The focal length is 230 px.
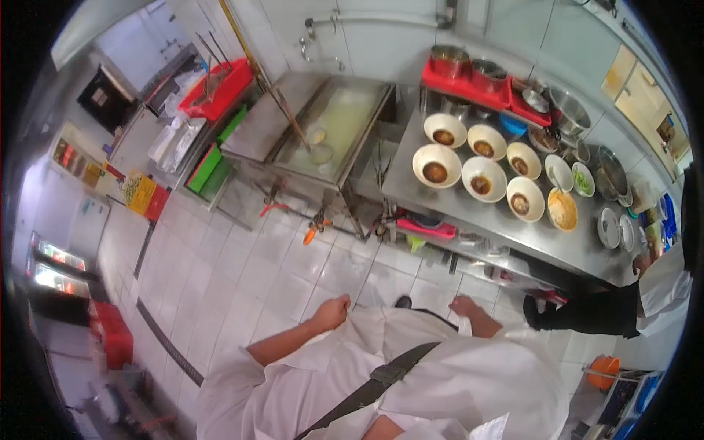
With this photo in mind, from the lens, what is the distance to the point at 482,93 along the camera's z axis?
2.038ft

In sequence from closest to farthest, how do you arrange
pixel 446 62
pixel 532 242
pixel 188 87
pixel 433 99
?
pixel 532 242 → pixel 446 62 → pixel 433 99 → pixel 188 87

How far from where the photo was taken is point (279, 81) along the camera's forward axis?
1074mm

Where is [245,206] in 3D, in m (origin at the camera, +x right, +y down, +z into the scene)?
(-0.884, -0.108, 1.685)

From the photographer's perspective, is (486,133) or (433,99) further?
(433,99)

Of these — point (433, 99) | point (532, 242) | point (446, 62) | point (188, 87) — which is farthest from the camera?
point (188, 87)

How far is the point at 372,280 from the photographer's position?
1417 mm

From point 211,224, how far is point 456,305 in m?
1.88

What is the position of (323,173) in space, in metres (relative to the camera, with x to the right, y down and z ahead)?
(-0.120, -0.176, 0.859)

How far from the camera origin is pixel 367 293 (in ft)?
4.57

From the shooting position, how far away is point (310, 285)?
1476 mm

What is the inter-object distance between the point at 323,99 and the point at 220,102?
0.58 m

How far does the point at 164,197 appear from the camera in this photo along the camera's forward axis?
2.05m

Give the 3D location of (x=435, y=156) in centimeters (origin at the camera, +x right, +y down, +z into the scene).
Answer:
(26.6, -20.6, 68.5)

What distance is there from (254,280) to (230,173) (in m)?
0.78

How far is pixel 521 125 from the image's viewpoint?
0.62 metres

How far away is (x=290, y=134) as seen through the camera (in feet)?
2.90

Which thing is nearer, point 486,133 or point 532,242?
point 532,242

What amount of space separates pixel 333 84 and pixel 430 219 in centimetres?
78.6

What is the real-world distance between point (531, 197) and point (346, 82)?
0.93 meters

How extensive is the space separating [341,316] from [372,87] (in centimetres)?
95.6

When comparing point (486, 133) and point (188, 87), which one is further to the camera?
point (188, 87)

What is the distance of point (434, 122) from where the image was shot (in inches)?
27.81
